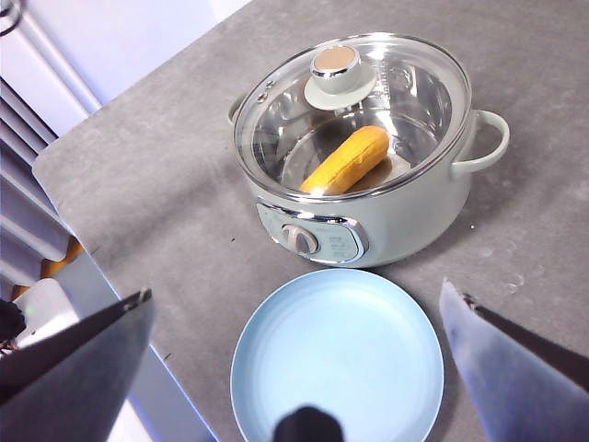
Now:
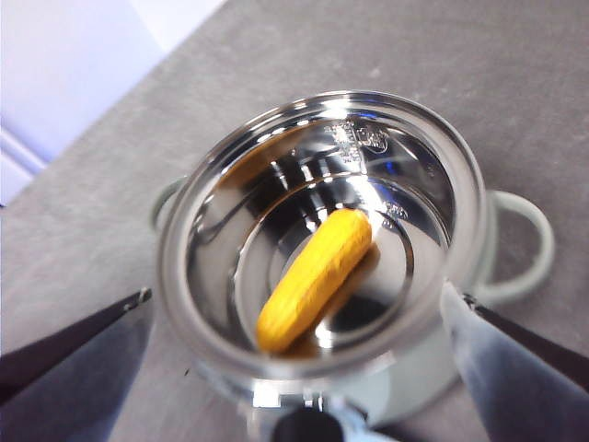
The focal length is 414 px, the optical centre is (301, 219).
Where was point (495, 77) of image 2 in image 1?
[502, 57]
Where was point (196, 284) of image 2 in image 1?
[260, 157]
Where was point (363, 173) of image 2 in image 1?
[387, 108]
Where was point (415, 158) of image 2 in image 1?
[427, 95]
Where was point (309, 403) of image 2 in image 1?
[333, 220]
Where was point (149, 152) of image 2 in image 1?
[212, 88]
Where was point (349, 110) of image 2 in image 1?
[386, 53]
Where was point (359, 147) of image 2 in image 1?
[388, 85]
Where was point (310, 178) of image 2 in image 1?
[351, 108]
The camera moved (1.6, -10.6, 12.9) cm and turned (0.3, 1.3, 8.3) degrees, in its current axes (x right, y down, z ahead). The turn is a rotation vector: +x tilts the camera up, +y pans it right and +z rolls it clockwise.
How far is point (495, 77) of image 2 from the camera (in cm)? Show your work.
Same point in image 1: (502, 57)
Lens distortion: small
Without the rotation = (502, 57) rotated by (-0.3, -1.3, -8.3) degrees = (465, 35)
Disparity in y = 35 − 77 = -42 px
Pixels from centre = 35 − 219 = -184 px
Depth = (focal length × move down − pixels from centre × move ahead) / disparity = (414 × (-10.6) − (-184) × 12.9) / (-42) = (-4388.4 − (-2373.6)) / (-42) = -2014.8 / (-42) = 48.0 cm
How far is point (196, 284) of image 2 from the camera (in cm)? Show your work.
Same point in image 1: (260, 157)
Lens distortion: small
Without the rotation = (260, 157) rotated by (-0.3, -1.3, -8.3) degrees = (242, 166)
Disparity in y = 166 − 284 = -118 px
Pixels from centre = 166 − 219 = -53 px
Depth = (focal length × move down − pixels from centre × move ahead) / disparity = (414 × (-10.6) − (-53) × 12.9) / (-118) = (-4388.4 − (-683.7)) / (-118) = -3704.7 / (-118) = 31.4 cm
